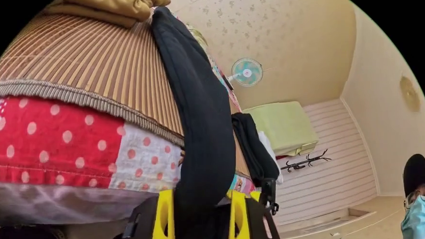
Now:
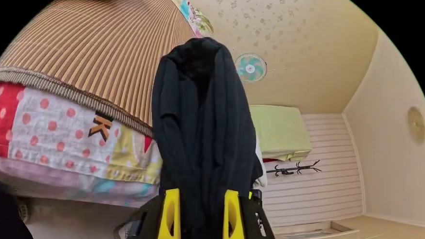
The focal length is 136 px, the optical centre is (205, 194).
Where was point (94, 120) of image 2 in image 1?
moved
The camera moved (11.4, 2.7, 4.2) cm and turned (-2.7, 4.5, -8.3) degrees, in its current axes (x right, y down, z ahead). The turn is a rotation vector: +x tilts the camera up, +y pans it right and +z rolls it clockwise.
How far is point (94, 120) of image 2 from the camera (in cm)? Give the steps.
Match in image 1: it moved, so can't triangulate
Depth by eye ≈ 13.4 cm
